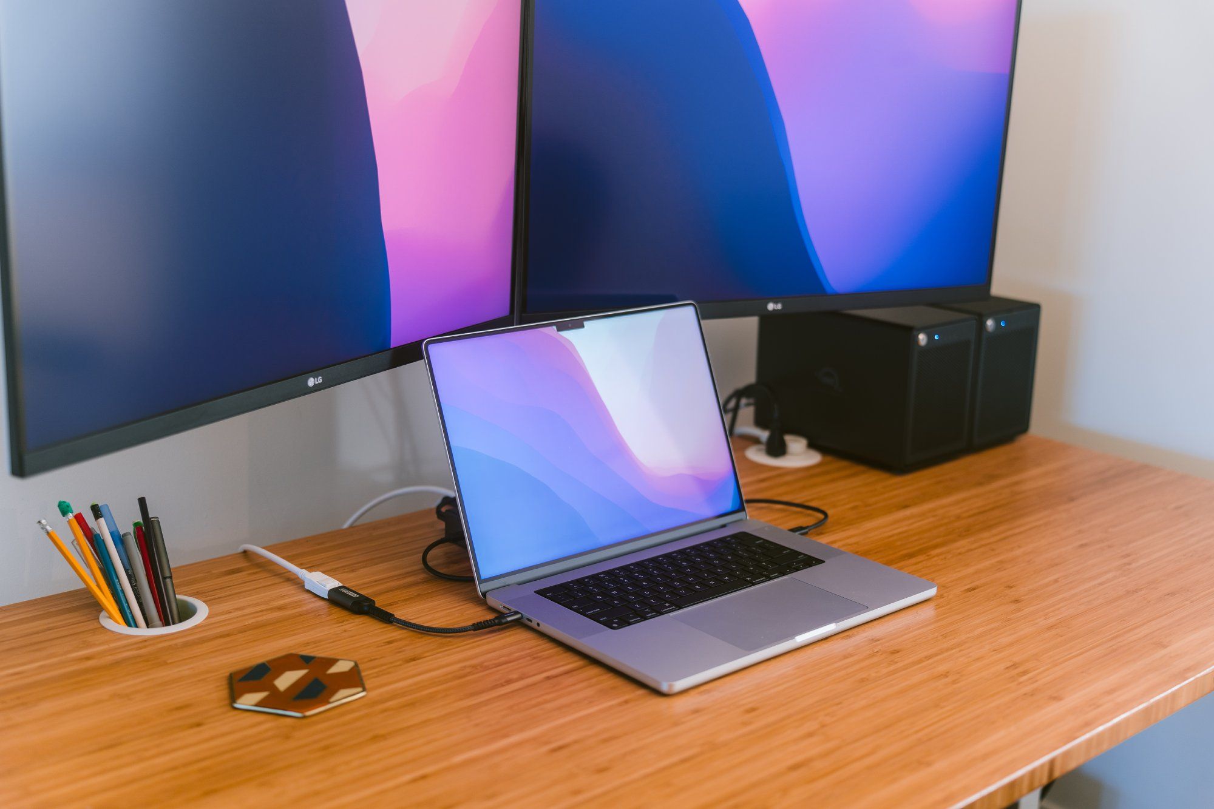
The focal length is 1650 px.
**How much length does the geometric pattern coaster at (296, 685) have?**
0.1 meters

**Estimate the distance from the camera to the blue pen at (119, 566).
A. 0.7 meters B. 1.4 meters C. 2.9 meters D. 0.3 meters**
B

**Estimate the real-world distance between the blue pen at (119, 566) and the geometric pattern coaster at (296, 685).
A. 0.4 meters B. 0.2 meters**
B

**Which one is closer up, the macbook pro laptop or the geometric pattern coaster at (296, 685)?
A. the macbook pro laptop B. the geometric pattern coaster**
B

**Let me know the depth of the black pen at (153, 556).
A. 4.6 meters B. 1.4 meters C. 2.6 meters D. 8.4 meters**
B

